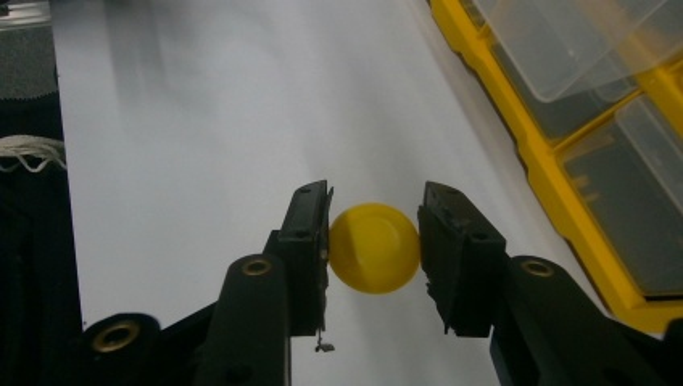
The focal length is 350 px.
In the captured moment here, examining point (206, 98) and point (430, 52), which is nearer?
point (206, 98)

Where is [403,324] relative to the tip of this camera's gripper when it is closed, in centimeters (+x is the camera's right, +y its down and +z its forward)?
(3.5, 8.2, 12.9)

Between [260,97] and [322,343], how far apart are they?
19.9 cm

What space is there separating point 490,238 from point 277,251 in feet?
0.145

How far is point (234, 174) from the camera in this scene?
0.267 meters

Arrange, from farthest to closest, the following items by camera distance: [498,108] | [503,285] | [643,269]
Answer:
1. [498,108]
2. [643,269]
3. [503,285]

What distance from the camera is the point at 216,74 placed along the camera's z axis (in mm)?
297

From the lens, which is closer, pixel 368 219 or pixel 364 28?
pixel 368 219

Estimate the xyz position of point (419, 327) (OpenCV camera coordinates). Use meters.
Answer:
(0.055, 0.093, 0.241)

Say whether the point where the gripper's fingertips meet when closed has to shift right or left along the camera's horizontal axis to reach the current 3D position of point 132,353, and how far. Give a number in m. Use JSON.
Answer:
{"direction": "left", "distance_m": 0.041}

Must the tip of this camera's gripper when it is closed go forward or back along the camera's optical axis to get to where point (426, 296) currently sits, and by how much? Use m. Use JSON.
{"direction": "forward", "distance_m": 0.137}

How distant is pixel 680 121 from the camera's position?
18.4 centimetres

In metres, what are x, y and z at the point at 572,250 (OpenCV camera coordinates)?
(0.183, 0.044, 0.273)

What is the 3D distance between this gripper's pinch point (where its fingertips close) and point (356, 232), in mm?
25

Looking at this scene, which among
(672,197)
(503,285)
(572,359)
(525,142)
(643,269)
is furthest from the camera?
(525,142)

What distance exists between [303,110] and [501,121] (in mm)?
176

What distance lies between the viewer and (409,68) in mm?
322

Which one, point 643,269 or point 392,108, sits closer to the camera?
point 643,269

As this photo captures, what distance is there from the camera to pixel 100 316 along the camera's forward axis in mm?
225

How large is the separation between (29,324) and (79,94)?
176 mm

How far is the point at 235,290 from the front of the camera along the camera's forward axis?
0.204ft

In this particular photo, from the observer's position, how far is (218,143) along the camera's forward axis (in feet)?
0.901

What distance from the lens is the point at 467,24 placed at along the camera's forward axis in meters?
0.315

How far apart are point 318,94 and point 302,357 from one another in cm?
20.7

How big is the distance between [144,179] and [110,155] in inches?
1.33

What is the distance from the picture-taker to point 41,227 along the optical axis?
283 millimetres

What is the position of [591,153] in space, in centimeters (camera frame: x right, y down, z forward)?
(17.5, -2.8, 24.0)
